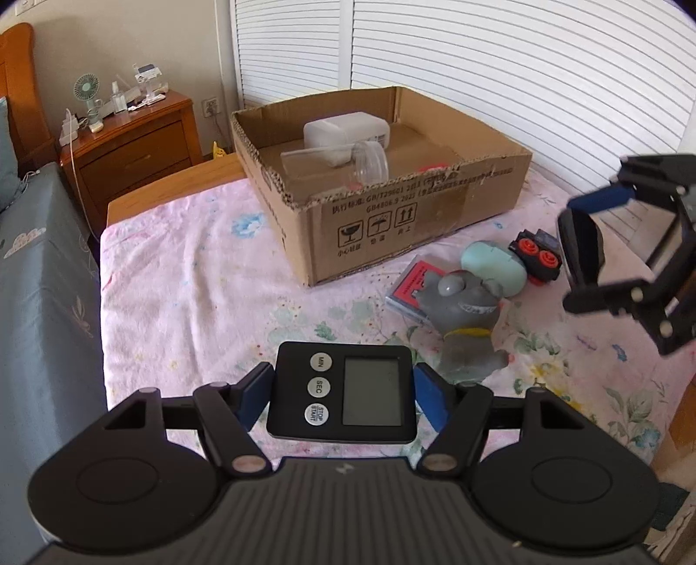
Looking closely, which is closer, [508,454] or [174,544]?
[174,544]

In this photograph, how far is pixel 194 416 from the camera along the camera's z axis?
0.083m

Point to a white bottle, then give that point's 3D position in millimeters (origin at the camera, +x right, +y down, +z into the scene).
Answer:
(344,131), at (0, -174, 320)

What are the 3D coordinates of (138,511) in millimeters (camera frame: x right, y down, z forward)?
(-37, 40, 39)

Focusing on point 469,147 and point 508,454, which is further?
point 469,147

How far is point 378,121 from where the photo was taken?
1.128ft

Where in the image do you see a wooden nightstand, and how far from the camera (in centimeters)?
(135, 144), 78.9 centimeters

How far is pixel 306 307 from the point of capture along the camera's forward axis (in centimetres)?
23.9

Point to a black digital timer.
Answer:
(370,387)

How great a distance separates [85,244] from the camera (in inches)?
28.39

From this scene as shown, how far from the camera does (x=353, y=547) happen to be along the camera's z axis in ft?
0.125

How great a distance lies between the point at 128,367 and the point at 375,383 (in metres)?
0.185

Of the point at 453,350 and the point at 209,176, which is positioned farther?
the point at 209,176

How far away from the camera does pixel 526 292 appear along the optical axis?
0.820 ft

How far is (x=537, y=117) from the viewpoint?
1.449 ft

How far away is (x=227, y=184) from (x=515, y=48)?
531 millimetres

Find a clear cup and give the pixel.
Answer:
(370, 163)

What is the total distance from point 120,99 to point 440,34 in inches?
41.52

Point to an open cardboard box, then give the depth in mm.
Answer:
(413, 209), 240 mm

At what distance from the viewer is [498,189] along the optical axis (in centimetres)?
27.6

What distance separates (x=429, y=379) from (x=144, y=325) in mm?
219

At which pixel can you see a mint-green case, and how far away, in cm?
(492, 265), 24.1 cm

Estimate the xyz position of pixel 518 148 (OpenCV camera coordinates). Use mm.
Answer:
(179, -147, 274)
